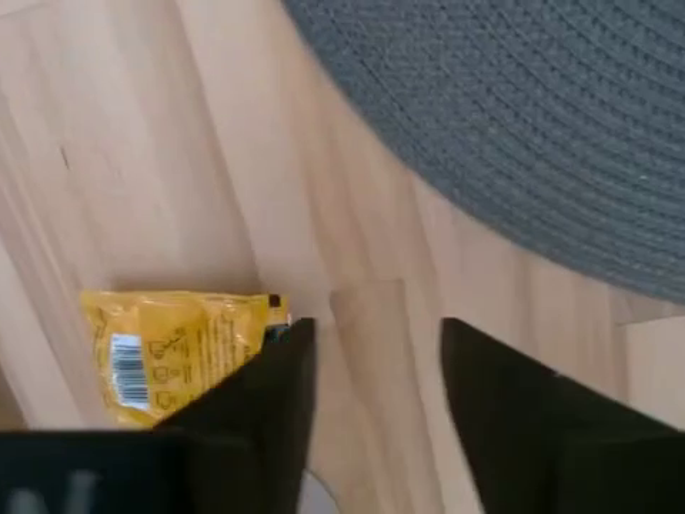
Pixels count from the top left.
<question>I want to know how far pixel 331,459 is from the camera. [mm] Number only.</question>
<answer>178</answer>
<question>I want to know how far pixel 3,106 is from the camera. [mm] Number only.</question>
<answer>155</answer>
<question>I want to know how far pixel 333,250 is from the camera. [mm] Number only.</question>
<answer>157</answer>
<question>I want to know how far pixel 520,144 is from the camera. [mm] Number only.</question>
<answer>141</answer>
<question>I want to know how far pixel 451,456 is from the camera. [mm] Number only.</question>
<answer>173</answer>
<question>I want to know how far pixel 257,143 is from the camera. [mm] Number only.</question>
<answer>150</answer>
